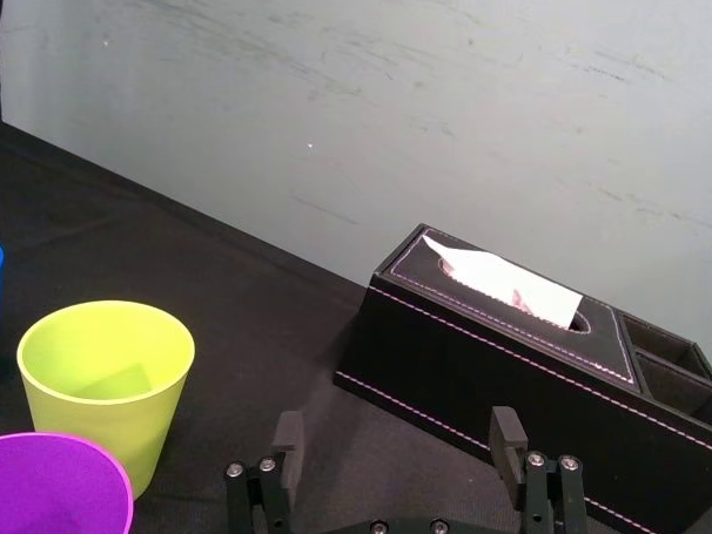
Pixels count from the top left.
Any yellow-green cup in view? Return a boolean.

true

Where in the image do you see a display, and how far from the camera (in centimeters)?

not in this picture

